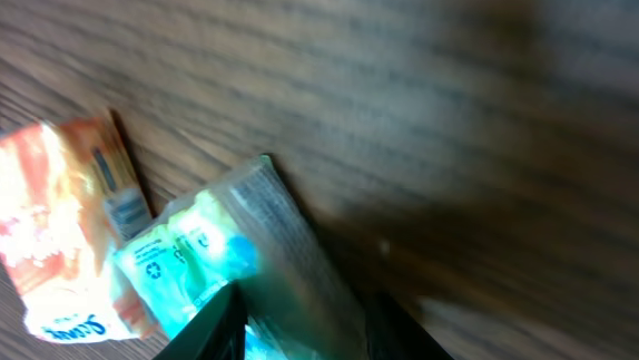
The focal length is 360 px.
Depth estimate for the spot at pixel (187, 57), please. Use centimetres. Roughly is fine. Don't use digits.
ten centimetres
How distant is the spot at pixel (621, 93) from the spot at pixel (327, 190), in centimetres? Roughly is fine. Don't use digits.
seven centimetres
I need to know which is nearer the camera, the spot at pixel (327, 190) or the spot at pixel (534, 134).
the spot at pixel (534, 134)
